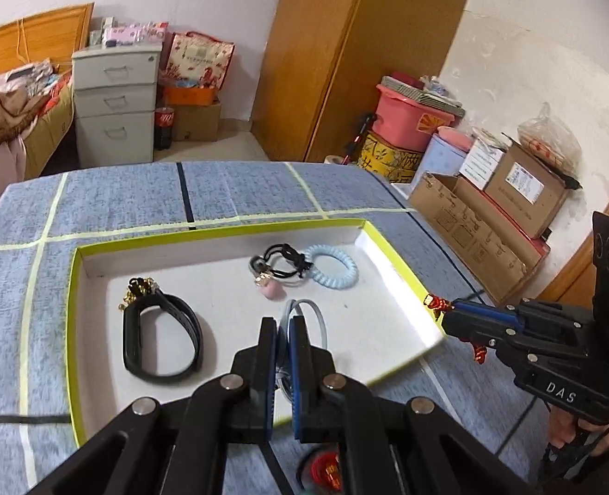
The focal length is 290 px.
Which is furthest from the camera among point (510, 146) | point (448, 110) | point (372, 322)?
point (448, 110)

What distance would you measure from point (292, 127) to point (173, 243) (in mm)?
1135

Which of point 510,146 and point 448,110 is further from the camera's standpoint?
point 448,110

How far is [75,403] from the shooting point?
9.6cm

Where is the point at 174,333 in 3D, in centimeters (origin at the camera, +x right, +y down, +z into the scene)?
(-9.0, 6.0, 17.8)

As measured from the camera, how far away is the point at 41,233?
0.188 metres

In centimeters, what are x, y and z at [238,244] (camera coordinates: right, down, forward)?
(-5.6, -0.3, 23.9)

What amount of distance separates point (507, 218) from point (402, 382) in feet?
2.655

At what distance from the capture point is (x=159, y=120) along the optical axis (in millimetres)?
1179

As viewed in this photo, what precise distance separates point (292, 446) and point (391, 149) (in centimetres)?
108.2

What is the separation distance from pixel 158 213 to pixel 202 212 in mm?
46

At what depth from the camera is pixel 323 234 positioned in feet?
0.932

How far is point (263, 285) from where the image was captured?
0.220m

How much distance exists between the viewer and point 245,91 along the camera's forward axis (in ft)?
5.145

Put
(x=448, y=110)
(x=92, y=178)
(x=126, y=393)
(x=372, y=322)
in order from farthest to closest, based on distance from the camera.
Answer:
1. (x=448, y=110)
2. (x=92, y=178)
3. (x=372, y=322)
4. (x=126, y=393)

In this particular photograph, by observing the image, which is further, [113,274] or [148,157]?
[148,157]

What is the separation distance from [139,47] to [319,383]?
129.0cm

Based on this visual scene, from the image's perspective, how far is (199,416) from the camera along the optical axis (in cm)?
6.0

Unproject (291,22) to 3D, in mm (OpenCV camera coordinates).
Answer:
(-37, -1114, 1088)

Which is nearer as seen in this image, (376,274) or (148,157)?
(376,274)

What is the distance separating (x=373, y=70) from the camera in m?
0.934

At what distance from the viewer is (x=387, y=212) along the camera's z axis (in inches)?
15.53

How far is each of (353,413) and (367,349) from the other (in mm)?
161
